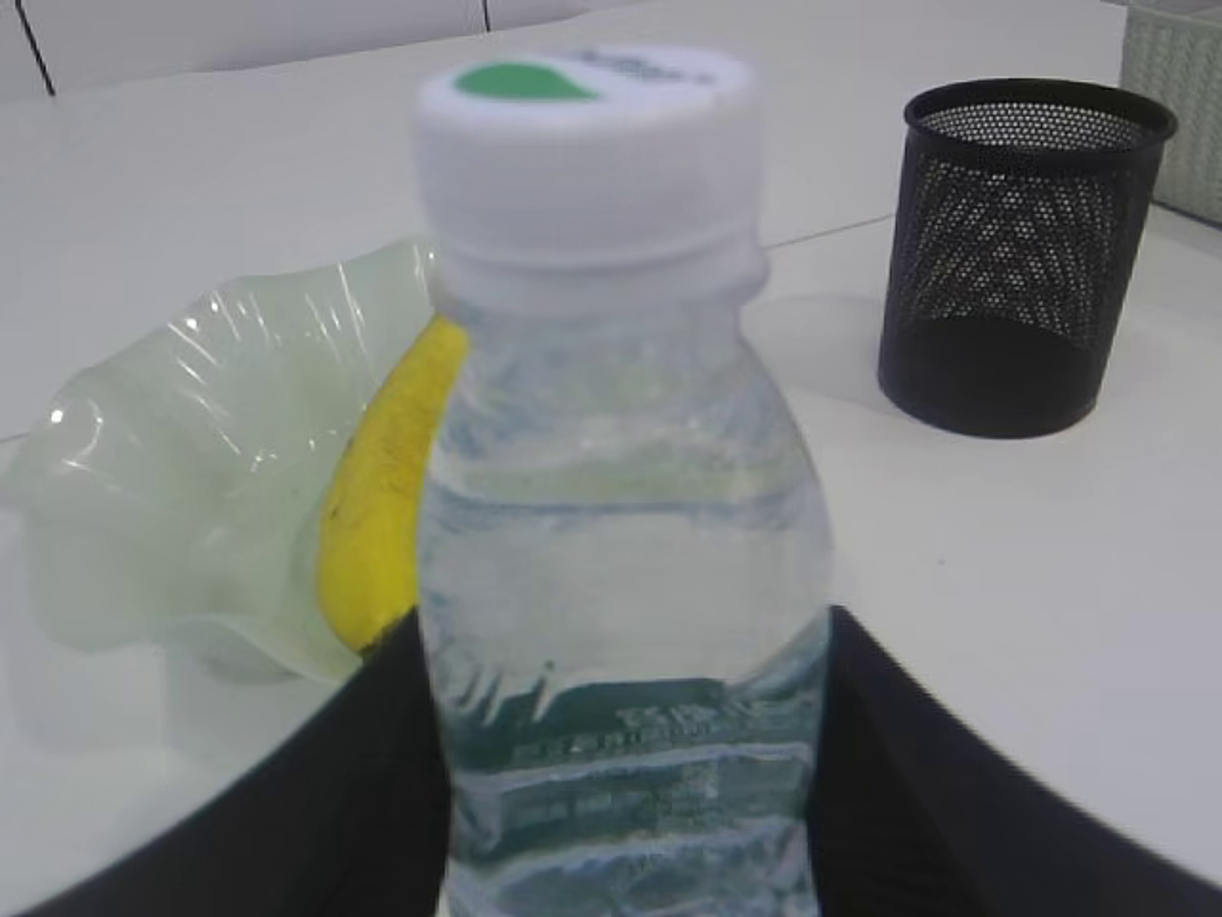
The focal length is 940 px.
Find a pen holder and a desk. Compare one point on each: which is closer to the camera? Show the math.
Pen holder: at (1022, 249), depth ≈ 29.9 cm
Desk: at (1070, 631), depth ≈ 26.4 cm
Depths: 26.4 < 29.9
Closer to the camera: desk
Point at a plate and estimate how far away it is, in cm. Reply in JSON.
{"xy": [170, 480], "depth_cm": 29.9}
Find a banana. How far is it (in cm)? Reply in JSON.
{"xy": [382, 495], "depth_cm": 24.0}
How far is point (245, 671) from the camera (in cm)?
26.5
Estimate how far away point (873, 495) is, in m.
0.316
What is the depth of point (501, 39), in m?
0.869
